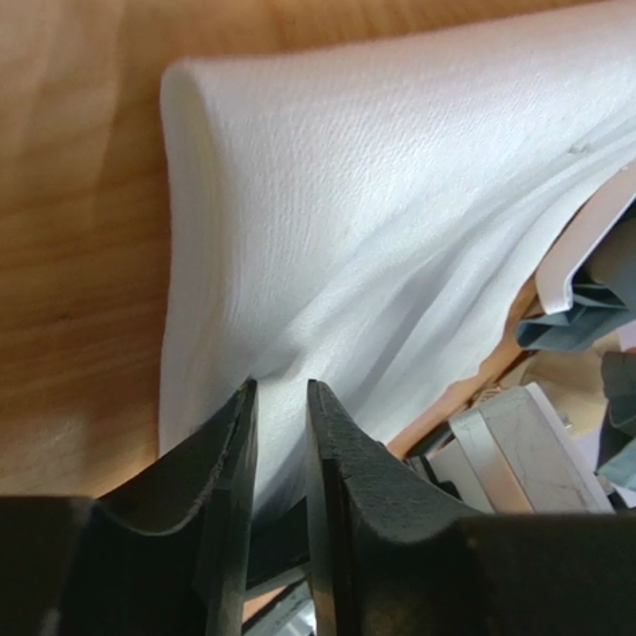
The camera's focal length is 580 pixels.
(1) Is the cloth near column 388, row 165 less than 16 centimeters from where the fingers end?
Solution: yes
